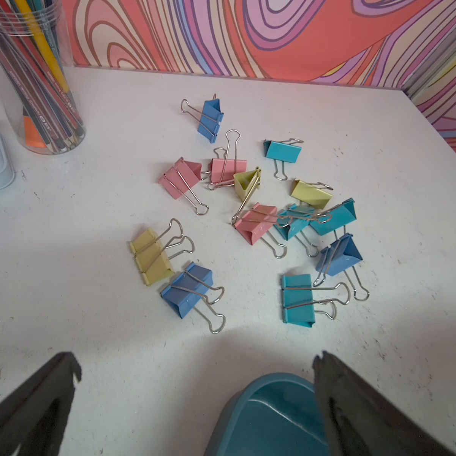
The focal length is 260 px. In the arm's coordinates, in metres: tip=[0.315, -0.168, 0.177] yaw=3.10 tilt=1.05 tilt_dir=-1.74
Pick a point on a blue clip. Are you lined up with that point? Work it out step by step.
Blue clip: pixel (187, 288)
Spot straight below the gripper: (153, 386)
Error right in the picture ≈ 0.028 m
Error up in the picture ≈ 0.083 m
Picture right, in the arm's axes = (cos(yaw), sin(yaw)) = (cos(3.10), sin(3.10)) = (-0.999, 0.042)
Picture up, in the arm's axes = (-sin(yaw), cos(yaw)) = (-0.042, -0.999)
Move = error right · picture right + error up · picture up = 0.028 · (-0.999, 0.042) + 0.083 · (-0.042, -0.999) = (-0.031, -0.082) m
Target = tip + move = (0.315, -0.168) + (-0.031, -0.082) = (0.284, -0.250) m
Length of the move = √((-0.031)² + (-0.082)²) = 0.088 m
Lined up (within 0.02 m)? 0.088 ≥ 0.02, so no
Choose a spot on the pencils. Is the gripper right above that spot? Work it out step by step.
Pencils: pixel (35, 102)
Spot straight below the gripper: (153, 386)
Error right in the picture ≈ -0.154 m
Error up in the picture ≈ 0.248 m
Picture right, in the arm's axes = (cos(yaw), sin(yaw)) = (cos(3.10), sin(3.10)) = (-0.999, 0.042)
Picture up, in the arm's axes = (-sin(yaw), cos(yaw)) = (-0.042, -0.999)
Move = error right · picture right + error up · picture up = -0.154 · (-0.999, 0.042) + 0.248 · (-0.042, -0.999) = (0.143, -0.254) m
Target = tip + move = (0.315, -0.168) + (0.143, -0.254) = (0.458, -0.422) m
Length of the move = √(0.143² + (-0.254)²) = 0.291 m
Lined up (within 0.02 m)? 0.291 ≥ 0.02, so no
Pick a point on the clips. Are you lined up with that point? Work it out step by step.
Clips: pixel (254, 228)
Spot straight below the gripper: (153, 386)
Error right in the picture ≈ 0.110 m
Error up in the picture ≈ 0.155 m
Picture right, in the arm's axes = (cos(yaw), sin(yaw)) = (cos(3.10), sin(3.10)) = (-0.999, 0.042)
Picture up, in the arm's axes = (-sin(yaw), cos(yaw)) = (-0.042, -0.999)
Move = error right · picture right + error up · picture up = 0.110 · (-0.999, 0.042) + 0.155 · (-0.042, -0.999) = (-0.116, -0.150) m
Target = tip + move = (0.315, -0.168) + (-0.116, -0.150) = (0.199, -0.318) m
Length of the move = √((-0.116)² + (-0.150)²) = 0.190 m
Lined up (within 0.02 m)? 0.190 ≥ 0.02, so no
